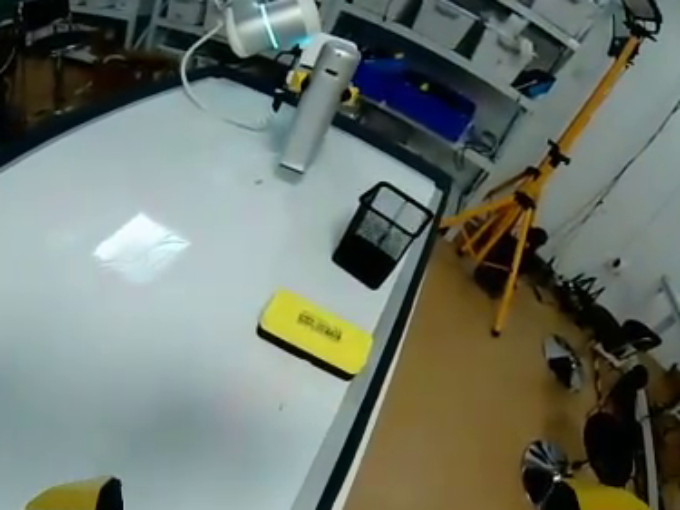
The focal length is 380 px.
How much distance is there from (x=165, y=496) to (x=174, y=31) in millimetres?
2812

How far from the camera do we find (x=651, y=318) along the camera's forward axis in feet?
7.88

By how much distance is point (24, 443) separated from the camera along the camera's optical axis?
19.8 centimetres

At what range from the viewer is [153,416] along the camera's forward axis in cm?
26.6

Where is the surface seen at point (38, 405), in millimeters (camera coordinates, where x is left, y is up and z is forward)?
(253, -112, 226)

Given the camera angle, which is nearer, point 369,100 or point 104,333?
point 104,333

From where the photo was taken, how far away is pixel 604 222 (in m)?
2.23

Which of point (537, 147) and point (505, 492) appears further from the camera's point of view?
point (537, 147)

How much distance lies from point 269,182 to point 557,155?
152.1 centimetres

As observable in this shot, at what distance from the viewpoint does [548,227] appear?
2425mm

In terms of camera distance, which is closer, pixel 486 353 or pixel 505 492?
pixel 505 492

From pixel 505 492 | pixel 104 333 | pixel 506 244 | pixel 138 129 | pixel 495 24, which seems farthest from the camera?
pixel 506 244

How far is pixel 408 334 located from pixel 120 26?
2997 mm

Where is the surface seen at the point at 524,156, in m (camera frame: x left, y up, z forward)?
(-1.172, 0.670, 2.209)

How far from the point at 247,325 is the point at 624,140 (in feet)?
8.59

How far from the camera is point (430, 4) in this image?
1.55m

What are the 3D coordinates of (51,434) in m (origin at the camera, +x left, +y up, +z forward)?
(0.233, -0.131, 0.216)

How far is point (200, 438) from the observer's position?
26.9cm

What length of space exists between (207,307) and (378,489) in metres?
0.98

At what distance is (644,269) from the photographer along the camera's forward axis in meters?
2.25

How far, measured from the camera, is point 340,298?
0.44 meters

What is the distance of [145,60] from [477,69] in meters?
1.83

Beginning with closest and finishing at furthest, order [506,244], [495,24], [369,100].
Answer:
[495,24] < [369,100] < [506,244]
